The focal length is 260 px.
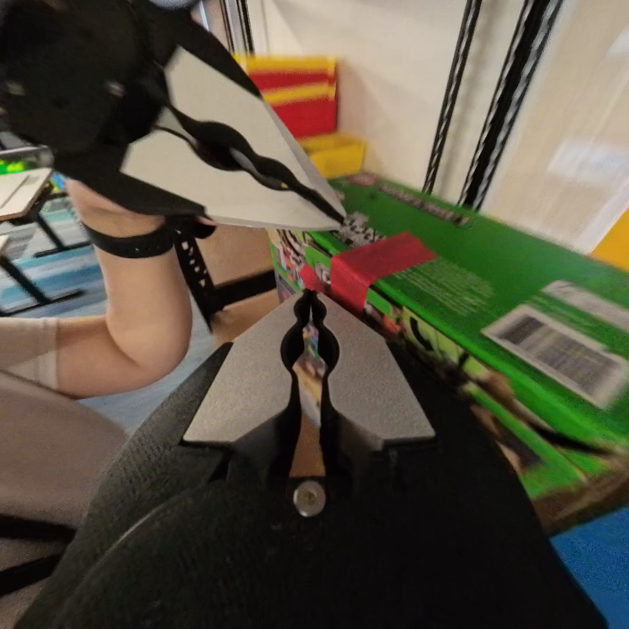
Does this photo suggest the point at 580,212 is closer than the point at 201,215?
No

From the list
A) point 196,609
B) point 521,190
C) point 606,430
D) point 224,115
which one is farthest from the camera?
point 521,190

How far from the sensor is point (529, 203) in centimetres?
49.0

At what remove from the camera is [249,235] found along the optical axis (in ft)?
2.208

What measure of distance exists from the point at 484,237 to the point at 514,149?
20.78 inches

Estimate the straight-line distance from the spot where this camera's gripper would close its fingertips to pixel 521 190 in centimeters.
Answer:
56.4

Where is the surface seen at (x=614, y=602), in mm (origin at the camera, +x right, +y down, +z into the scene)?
(163, 157, 144)

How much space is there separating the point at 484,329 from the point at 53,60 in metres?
0.204

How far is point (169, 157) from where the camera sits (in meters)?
0.120

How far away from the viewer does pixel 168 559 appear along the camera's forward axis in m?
0.043

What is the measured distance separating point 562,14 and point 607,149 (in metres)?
0.202

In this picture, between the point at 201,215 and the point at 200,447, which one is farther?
the point at 201,215

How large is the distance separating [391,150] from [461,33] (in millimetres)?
283

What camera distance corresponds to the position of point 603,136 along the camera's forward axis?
0.379 meters

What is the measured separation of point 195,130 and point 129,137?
0.100 feet

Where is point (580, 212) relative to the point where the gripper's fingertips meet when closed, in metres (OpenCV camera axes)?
(0.436, -0.153, 0.277)

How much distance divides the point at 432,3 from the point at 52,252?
4.075 metres

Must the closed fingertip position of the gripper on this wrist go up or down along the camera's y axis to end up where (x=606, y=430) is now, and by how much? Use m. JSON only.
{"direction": "down", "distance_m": 0.040}

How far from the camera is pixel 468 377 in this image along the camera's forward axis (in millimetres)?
85

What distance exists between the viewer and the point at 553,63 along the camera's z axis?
1.312ft

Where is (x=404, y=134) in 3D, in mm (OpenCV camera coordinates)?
(236, -474, 694)

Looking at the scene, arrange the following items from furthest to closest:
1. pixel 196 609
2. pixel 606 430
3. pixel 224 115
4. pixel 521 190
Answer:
pixel 521 190 > pixel 224 115 > pixel 606 430 > pixel 196 609

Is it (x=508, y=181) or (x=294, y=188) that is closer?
(x=294, y=188)

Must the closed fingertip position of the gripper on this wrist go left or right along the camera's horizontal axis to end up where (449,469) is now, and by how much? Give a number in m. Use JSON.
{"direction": "right", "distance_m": 0.032}

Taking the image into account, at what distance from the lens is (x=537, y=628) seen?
37mm

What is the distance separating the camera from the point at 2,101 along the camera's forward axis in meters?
0.114

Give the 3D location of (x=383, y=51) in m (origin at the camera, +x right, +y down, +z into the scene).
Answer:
(0.173, -0.663, 0.664)
